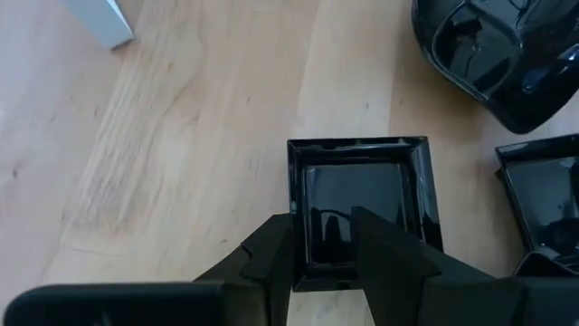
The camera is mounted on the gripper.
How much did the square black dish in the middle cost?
I can't tell its price from the photo.

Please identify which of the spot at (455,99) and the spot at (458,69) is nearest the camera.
Going with the spot at (458,69).

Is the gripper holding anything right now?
Nothing that I can clearly see

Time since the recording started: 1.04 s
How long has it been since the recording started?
1.04 s

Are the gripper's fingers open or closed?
Open

